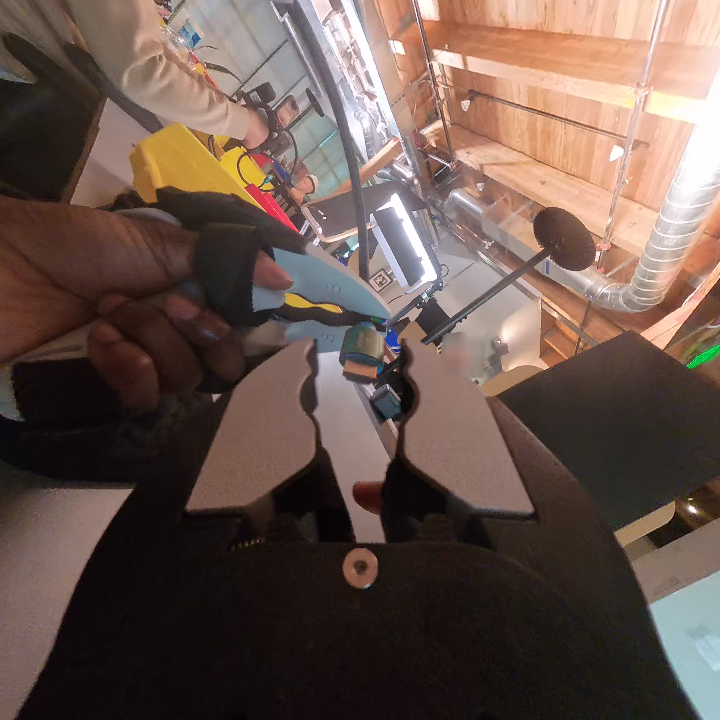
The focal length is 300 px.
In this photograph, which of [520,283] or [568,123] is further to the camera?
[520,283]

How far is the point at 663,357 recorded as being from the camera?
625mm

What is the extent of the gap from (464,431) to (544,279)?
19.375 feet

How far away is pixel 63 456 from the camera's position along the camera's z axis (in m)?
0.145

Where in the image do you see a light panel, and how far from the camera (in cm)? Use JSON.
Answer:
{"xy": [405, 241], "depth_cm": 88.5}

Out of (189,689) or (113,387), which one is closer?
(189,689)

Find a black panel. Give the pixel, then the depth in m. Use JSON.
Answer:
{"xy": [608, 420], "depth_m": 0.574}

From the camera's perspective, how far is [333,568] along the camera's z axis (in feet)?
0.163

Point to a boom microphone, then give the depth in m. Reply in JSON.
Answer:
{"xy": [563, 243], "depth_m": 1.669}

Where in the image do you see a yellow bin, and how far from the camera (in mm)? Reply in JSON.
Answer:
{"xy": [183, 167], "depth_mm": 412}

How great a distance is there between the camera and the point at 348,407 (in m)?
0.603

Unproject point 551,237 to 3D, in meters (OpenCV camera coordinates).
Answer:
(1.085, -0.698, 1.716)

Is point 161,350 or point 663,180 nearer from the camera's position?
point 161,350

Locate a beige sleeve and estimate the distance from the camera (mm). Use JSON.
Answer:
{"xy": [156, 70], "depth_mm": 596}

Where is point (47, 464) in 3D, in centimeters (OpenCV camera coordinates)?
(-14.6, 4.9, 14.2)

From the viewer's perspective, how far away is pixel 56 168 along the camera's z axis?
609mm

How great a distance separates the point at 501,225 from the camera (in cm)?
380.5

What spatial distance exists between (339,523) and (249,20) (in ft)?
23.627

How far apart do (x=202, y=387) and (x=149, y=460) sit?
0.246ft

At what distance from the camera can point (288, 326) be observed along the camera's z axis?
0.542ft

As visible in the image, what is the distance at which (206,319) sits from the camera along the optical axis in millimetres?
123

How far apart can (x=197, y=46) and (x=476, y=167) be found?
4909 millimetres
